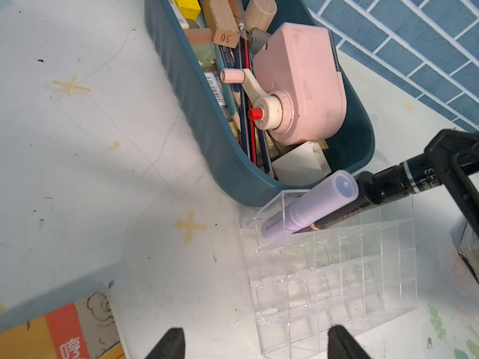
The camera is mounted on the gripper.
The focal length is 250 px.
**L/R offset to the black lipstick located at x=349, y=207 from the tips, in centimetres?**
5.7 to the right

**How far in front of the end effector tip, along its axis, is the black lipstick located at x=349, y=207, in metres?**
0.067

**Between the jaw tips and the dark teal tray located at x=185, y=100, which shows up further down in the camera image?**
the jaw tips

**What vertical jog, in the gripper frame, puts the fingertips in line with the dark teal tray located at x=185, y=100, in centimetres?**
5.8 up

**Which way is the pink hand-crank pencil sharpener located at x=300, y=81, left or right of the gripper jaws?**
right

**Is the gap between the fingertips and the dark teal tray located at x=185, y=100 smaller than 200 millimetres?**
yes

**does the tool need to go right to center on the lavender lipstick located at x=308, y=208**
yes

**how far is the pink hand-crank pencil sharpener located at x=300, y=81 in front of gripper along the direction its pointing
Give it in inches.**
5.8

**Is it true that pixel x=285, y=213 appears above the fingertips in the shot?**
yes

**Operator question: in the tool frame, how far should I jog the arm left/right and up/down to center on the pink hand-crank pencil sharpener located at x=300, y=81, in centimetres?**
3.5 to the right / 7.2 up

